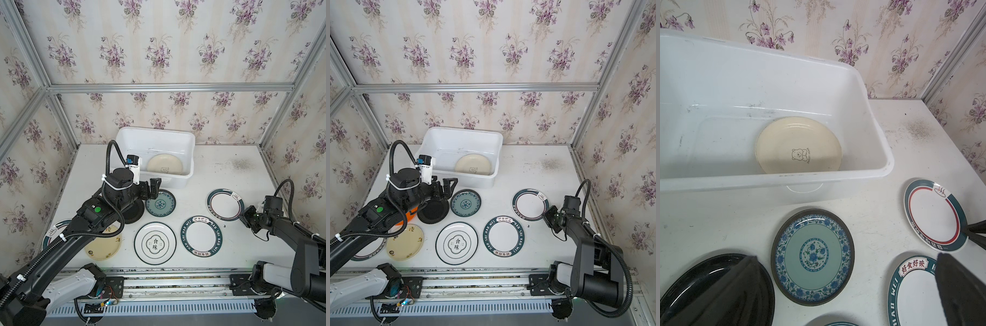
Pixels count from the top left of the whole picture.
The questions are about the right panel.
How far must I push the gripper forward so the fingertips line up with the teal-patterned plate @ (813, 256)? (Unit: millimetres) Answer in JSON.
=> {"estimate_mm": 167}
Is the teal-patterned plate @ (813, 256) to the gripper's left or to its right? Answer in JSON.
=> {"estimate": "left"}
